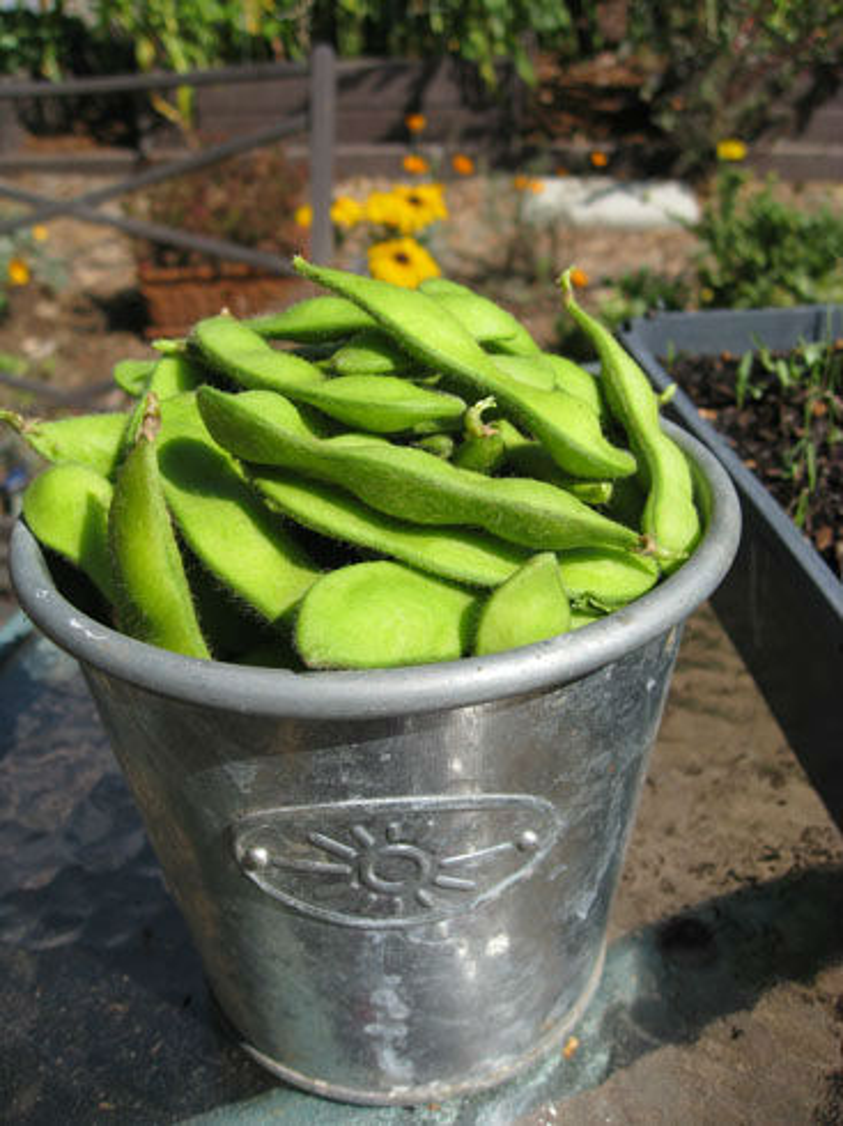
Query: Quick check: width of the edamame pod at [410, 479] (centimetres)? Roughly is fine.
Result: 1
Query: how long the edamame pod at [410, 479] is (centimetres)? Roughly is fine.
Result: 8
Query: From end to end, how long is the embossed design on bucket at [396, 855] (centimetres)? Roughly is fine.
Result: 5
Query: How far is it from the edamame pod at [410, 479] over to the embossed design on bucket at [396, 855] (centimetres)? Roughly is fine.
Result: 6
